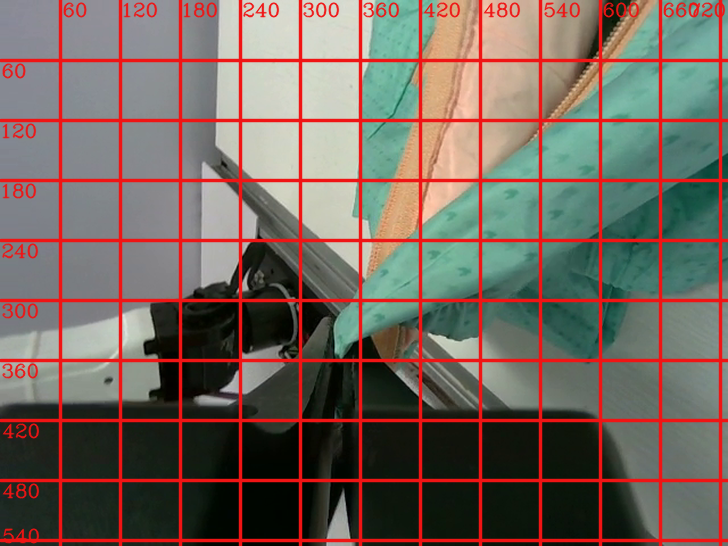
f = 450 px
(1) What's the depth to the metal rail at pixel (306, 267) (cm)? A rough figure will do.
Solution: 45
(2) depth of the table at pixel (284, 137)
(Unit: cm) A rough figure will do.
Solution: 45
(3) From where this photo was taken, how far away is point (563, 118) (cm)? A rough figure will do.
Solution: 12
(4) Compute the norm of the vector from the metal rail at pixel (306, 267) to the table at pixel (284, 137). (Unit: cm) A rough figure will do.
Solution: 13
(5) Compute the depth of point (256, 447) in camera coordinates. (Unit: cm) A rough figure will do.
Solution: 4
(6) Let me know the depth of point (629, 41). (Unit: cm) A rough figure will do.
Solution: 14
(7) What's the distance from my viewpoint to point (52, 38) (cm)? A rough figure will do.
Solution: 48
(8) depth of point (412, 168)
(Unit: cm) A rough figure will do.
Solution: 15
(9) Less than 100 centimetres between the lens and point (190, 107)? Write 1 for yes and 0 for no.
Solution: 1
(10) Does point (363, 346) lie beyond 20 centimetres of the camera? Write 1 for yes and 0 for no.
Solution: 0
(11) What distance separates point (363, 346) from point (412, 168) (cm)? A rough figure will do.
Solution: 7
